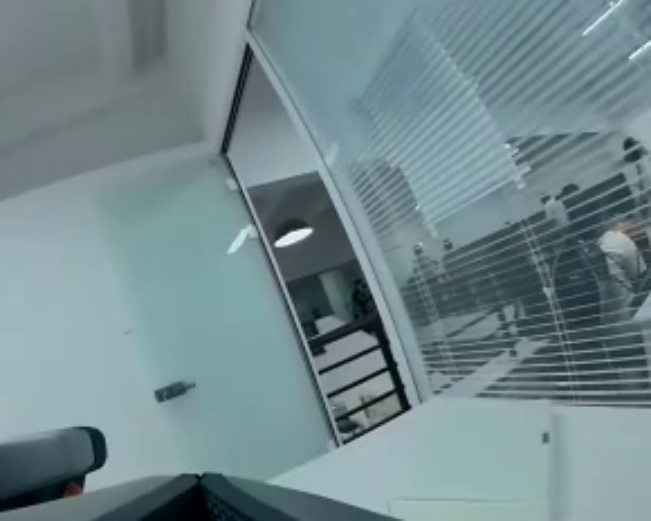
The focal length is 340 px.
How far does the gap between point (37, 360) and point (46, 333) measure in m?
0.161

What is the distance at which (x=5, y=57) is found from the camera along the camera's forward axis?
4.656 ft

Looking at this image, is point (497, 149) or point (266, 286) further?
point (266, 286)

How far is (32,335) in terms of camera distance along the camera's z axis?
1323 millimetres

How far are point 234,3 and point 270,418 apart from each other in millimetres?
2026

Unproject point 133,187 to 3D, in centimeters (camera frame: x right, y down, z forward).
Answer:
(-111.7, -47.9, 181.2)

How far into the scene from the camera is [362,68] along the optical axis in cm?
94.0

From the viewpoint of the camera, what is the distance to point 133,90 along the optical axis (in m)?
2.053

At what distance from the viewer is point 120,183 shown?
70.39 inches

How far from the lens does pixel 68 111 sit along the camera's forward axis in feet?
5.954

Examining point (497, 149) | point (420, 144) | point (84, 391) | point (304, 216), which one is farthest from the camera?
point (304, 216)

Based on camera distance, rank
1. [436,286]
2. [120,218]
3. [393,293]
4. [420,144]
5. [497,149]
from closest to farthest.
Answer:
1. [497,149]
2. [420,144]
3. [436,286]
4. [393,293]
5. [120,218]

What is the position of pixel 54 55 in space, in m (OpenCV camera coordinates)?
(-1.692, -1.523, 1.683)

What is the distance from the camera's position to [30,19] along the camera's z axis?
4.465ft

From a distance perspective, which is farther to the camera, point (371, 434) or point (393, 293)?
point (393, 293)

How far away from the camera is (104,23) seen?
5.483 feet

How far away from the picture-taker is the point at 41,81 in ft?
5.761

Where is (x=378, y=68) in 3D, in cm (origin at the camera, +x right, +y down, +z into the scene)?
(16.1, -50.4, 89.4)

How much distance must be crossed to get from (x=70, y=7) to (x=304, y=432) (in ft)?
9.802

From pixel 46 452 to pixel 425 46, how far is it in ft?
3.108

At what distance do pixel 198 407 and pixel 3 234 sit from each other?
156.8 centimetres

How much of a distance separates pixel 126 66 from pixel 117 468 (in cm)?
272.2
